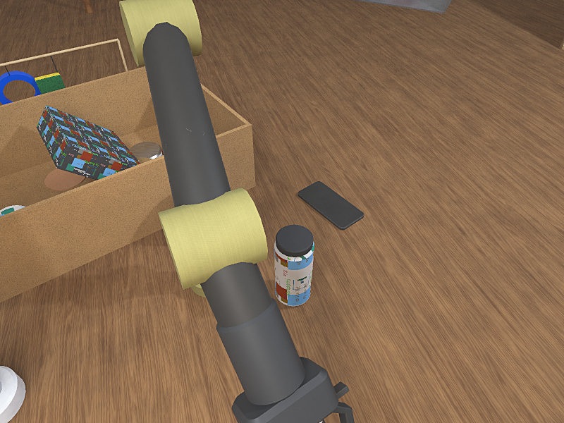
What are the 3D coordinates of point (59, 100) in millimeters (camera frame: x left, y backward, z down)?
(534, -964, -266)

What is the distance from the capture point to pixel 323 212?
2.912 ft

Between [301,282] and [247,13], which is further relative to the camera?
[247,13]

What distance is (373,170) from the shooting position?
1.01 m

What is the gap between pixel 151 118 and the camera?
3.720 ft

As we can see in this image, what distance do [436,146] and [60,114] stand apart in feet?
3.04

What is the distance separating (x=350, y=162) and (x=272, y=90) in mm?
435

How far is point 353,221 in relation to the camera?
0.87 metres

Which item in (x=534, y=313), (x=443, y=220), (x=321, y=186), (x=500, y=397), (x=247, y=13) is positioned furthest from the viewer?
(x=247, y=13)

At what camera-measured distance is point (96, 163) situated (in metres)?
0.79

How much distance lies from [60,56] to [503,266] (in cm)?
160.0

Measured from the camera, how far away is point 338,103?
124.4 cm

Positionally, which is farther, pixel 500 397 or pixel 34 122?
pixel 34 122

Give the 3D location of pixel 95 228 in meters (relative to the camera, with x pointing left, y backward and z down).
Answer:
(0.354, -0.763, 0.033)

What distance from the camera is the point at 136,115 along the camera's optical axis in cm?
110.2

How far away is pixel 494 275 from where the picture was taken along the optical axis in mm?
775

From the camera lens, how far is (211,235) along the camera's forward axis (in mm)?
303

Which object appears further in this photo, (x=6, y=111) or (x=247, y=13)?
(x=247, y=13)

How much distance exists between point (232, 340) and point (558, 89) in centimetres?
145.2

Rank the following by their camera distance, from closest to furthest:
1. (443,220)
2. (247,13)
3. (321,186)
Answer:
(443,220) → (321,186) → (247,13)

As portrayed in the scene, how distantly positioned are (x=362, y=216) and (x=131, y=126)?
0.68 meters

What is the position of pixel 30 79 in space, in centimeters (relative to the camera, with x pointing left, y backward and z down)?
(67.1, -107.2, -35.3)

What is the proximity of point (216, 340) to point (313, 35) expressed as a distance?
1.36 meters
